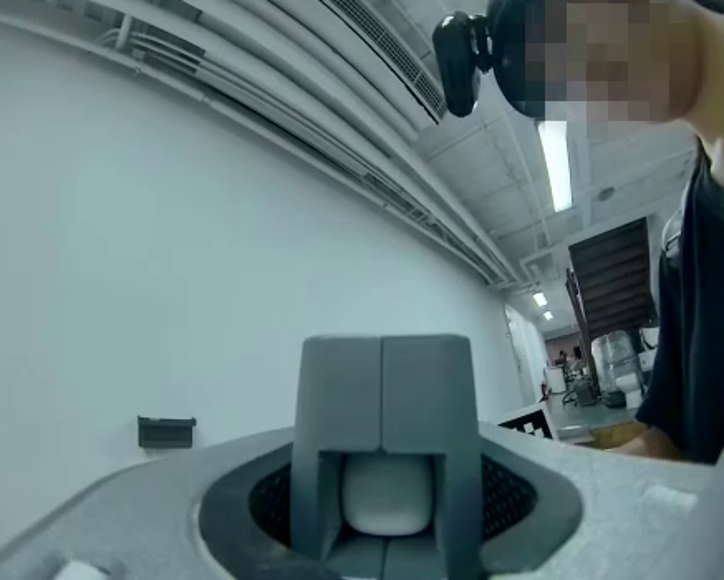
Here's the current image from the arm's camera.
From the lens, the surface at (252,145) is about 123.4 centimeters away.
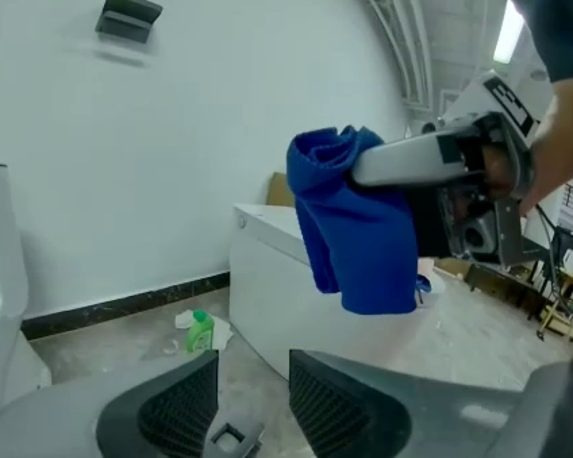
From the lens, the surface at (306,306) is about 50.1 centimeters away.
